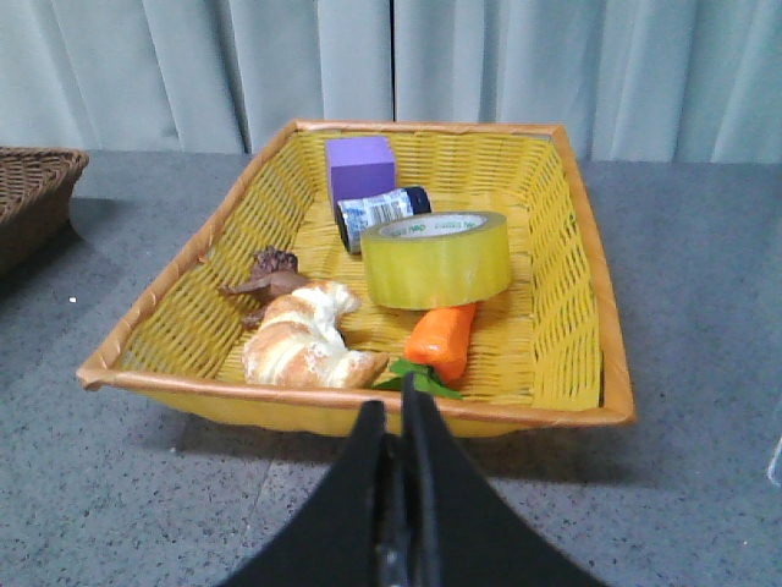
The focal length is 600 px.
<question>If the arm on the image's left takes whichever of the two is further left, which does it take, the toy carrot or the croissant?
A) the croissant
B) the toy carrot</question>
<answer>A</answer>
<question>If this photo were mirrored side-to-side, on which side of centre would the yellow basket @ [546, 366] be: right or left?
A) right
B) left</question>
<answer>B</answer>
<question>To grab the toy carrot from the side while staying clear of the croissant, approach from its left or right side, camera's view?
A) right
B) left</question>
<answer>A</answer>
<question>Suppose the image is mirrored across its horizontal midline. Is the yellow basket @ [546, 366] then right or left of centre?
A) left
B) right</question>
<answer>B</answer>
